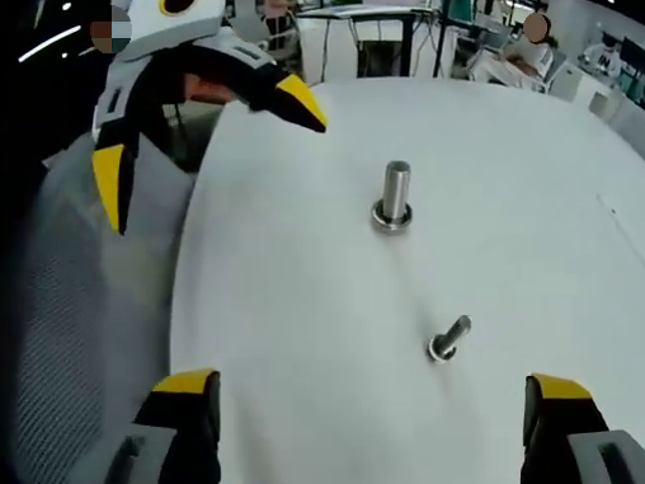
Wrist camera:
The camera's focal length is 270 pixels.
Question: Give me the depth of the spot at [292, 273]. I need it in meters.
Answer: I'd estimate 0.224 meters.

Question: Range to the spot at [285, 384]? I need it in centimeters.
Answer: I'd estimate 16.8 centimeters.

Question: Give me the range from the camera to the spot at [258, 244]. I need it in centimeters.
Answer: Around 24.9 centimeters.

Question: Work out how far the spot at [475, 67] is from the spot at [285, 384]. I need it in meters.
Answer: roughly 2.140 meters

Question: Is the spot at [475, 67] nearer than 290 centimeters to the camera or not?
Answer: Yes

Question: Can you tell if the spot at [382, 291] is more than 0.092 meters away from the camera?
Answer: Yes

